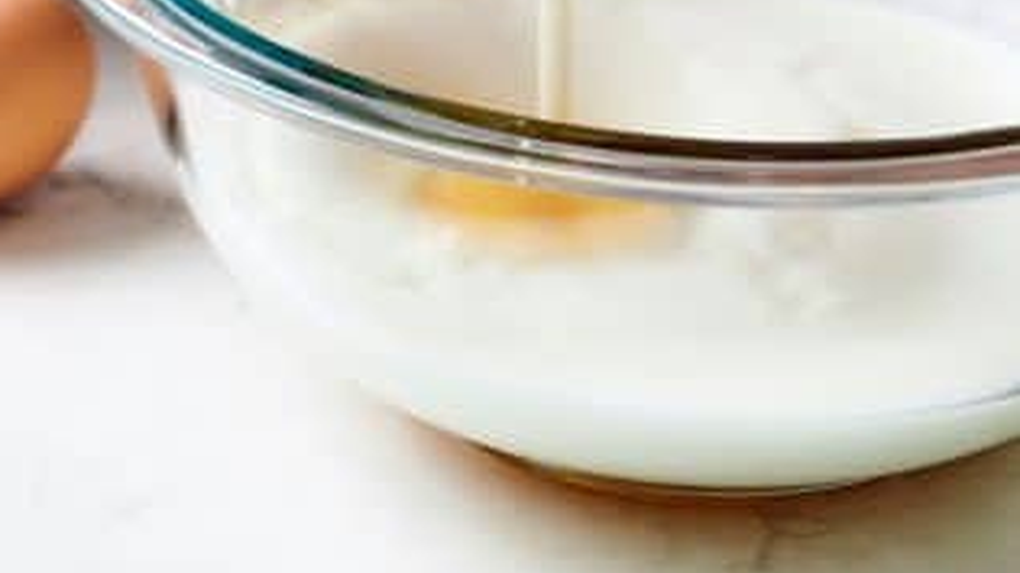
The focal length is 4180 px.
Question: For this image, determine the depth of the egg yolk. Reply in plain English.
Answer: From the viewpoint of this photo, the egg yolk is 64.5 centimeters away.

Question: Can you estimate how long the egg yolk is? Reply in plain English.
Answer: The longest side of the egg yolk is approximately 3.7 centimeters.

